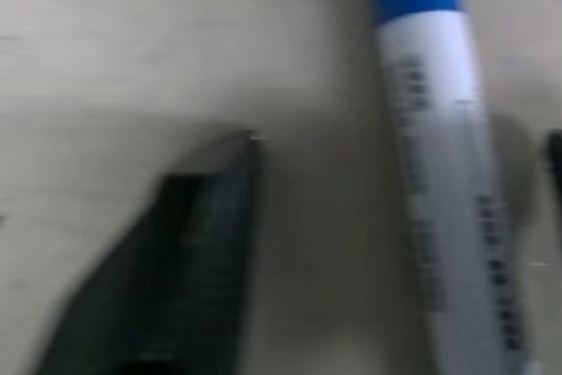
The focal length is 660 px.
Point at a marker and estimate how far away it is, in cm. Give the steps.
Pixel: (440, 160)
Opposite edges: (402, 175), (498, 158)
Apparent size = sqrt((498 - 402)^2 + (175 - 158)^2) = 97 px
Real size: about 1.4 cm
Distance from the camera = focal length * real size / apparent size = 660 * 1.4 / 97 = 9.5 cm
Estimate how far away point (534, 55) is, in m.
0.111
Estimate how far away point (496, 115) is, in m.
0.107
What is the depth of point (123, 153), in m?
0.101
